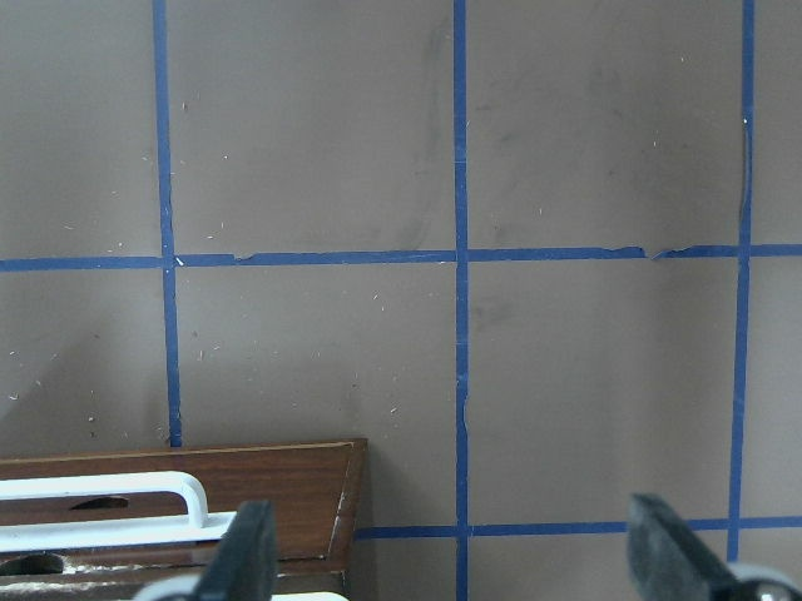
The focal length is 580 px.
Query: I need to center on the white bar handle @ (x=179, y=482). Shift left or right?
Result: left
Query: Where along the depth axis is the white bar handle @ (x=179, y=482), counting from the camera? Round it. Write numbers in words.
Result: thirty-six centimetres
